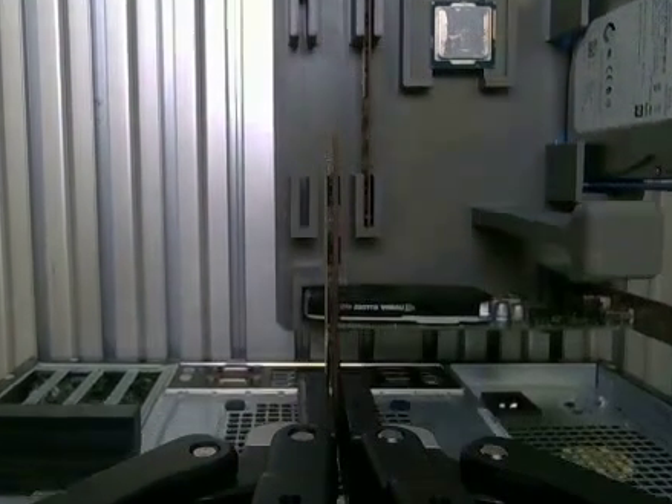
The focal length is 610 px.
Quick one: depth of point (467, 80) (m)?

0.353 m.

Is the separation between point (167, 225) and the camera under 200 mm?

no

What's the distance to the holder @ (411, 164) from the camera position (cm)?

Depth: 35.6 cm.

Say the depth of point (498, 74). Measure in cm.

It's about 34.8 cm away.

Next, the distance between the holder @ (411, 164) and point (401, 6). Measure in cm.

Looks like 8.9 cm.

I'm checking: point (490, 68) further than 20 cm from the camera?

yes

